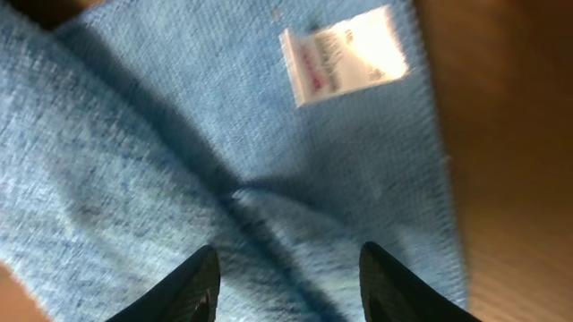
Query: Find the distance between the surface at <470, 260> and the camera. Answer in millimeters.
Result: Approximately 113 millimeters.
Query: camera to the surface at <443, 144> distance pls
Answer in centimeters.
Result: Approximately 9.6 centimeters.
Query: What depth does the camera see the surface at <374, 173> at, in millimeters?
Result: Approximately 100 millimeters.
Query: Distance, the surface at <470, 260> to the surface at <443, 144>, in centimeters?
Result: Approximately 5.2 centimeters.
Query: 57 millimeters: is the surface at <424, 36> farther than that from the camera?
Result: Yes.
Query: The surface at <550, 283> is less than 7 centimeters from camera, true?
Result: No.
